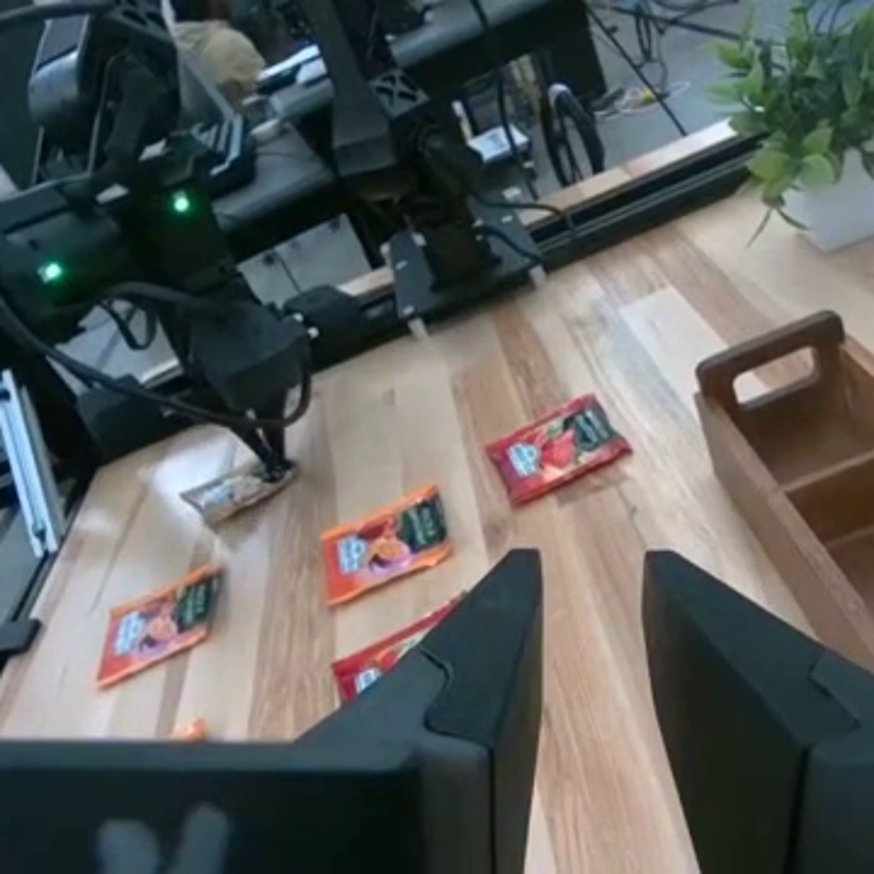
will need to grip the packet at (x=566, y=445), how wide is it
The packet at (x=566, y=445) is roughly 6.9 centimeters across.
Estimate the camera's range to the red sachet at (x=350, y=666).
From the viewpoint of this photo, the red sachet at (x=350, y=666) is 38.3 centimeters away.
